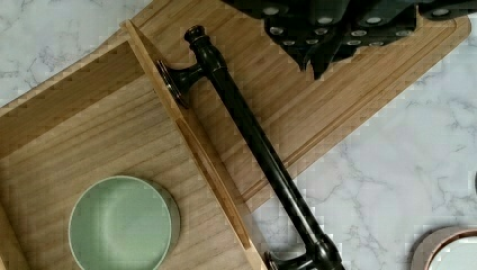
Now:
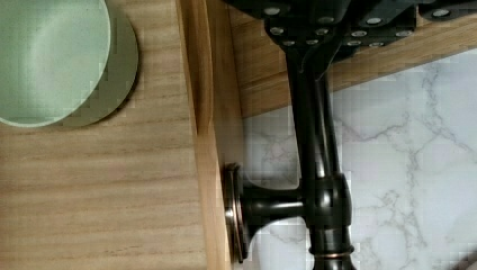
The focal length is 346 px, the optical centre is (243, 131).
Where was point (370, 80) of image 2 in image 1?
[311, 164]
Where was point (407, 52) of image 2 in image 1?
[324, 142]
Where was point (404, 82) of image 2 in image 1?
[330, 158]
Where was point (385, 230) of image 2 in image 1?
[359, 251]
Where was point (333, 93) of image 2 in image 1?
[293, 180]
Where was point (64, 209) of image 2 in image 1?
out of view
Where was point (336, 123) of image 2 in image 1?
[303, 197]
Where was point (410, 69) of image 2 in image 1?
[330, 149]
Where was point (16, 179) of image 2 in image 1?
out of view
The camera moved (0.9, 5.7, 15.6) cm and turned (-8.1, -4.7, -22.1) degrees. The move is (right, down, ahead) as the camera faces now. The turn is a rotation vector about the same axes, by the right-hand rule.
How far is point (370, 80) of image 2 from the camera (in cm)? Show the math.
In image 1: (311, 164)
Lens distortion: small
Corrected for the turn = (311, 164) rotated by (8.1, 4.7, 22.1) degrees = (331, 145)
Shift in y = 145 − 80 = 65 px
Pixels from centre = 145 − 131 = 14 px
Depth = (focal length × move down − pixels from centre × move ahead) / shift = (346 × 5.7 − 14 × 15.6) / 65 = (1972.2 − 218.4) / 65 = 1753.8 / 65 = 27.0 cm
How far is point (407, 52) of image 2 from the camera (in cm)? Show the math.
In image 1: (324, 142)
Lens distortion: small
Corrected for the turn = (324, 142) rotated by (8.1, 4.7, 22.1) degrees = (353, 130)
Shift in y = 130 − 52 = 78 px
Pixels from centre = 130 − 131 = -1 px
Depth = (focal length × move down − pixels from centre × move ahead) / shift = (346 × 5.7 − (-1) × 15.6) / 78 = (1972.2 − (-15.6)) / 78 = 1987.8 / 78 = 25.5 cm
